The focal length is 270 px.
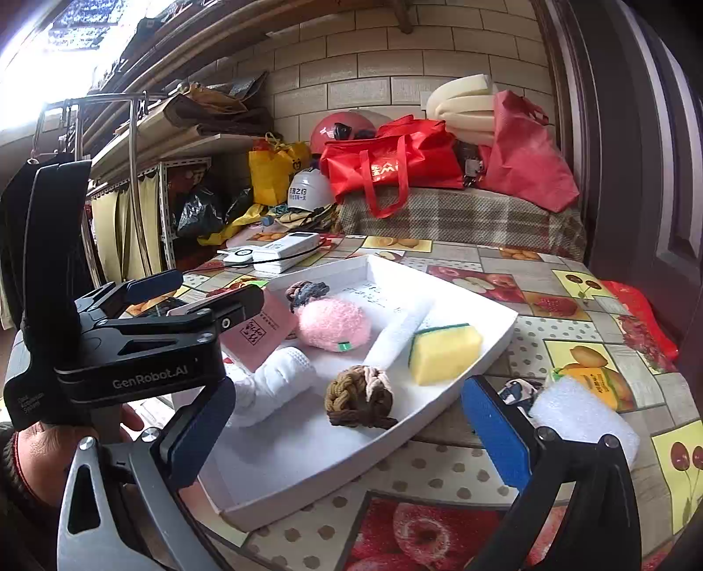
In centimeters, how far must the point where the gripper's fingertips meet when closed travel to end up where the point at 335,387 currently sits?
7.1

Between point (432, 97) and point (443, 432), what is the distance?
2.824 ft

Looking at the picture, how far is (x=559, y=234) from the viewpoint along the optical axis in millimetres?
536

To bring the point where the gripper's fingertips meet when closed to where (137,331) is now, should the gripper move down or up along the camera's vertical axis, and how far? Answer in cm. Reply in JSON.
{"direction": "up", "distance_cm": 2.0}

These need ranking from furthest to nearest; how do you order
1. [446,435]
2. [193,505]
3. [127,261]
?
1. [127,261]
2. [446,435]
3. [193,505]

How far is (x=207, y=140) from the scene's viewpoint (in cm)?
71.5

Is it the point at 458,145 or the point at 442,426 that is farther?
the point at 458,145

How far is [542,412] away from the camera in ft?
0.419

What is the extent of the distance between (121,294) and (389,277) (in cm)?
32.3

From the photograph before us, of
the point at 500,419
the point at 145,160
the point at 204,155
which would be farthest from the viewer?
the point at 204,155

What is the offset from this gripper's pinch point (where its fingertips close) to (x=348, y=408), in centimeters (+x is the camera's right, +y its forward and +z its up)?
(-0.1, 5.2, -4.2)

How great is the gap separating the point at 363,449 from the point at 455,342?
122 mm

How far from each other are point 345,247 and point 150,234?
93.7 centimetres

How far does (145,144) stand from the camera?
2.249ft

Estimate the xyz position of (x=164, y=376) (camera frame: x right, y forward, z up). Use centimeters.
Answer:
(-7.1, 8.3, -3.0)

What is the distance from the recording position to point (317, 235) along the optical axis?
57.5cm

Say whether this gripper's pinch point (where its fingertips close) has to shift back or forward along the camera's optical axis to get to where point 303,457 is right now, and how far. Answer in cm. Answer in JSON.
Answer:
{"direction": "forward", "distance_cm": 3.0}

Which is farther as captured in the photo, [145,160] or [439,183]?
[145,160]

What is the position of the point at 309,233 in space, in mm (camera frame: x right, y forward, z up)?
(-86, 579, 139)

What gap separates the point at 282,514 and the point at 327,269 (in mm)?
312

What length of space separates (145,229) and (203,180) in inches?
13.69

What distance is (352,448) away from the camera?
16.6 centimetres

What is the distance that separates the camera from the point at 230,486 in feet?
0.437

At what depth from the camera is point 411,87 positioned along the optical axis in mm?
812

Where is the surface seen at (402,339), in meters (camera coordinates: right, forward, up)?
(0.043, 0.210, -0.033)

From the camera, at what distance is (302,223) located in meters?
0.852

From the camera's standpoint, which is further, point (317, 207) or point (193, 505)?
point (317, 207)
